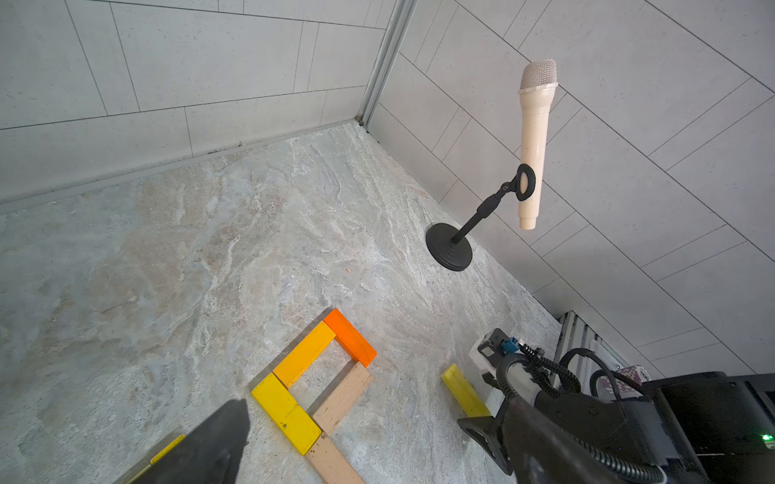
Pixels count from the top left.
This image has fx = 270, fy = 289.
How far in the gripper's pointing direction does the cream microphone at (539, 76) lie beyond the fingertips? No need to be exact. 14 inches
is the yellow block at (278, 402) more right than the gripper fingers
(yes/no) no
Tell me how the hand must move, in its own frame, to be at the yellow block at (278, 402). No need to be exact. 4 inches to the left; 8 inches down; 6 inches forward
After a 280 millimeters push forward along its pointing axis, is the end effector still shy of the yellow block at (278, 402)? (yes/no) no
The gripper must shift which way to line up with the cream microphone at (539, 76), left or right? right
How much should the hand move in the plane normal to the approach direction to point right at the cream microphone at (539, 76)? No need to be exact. 9 inches to the right; 5 inches up
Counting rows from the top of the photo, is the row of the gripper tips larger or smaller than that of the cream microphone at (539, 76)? larger
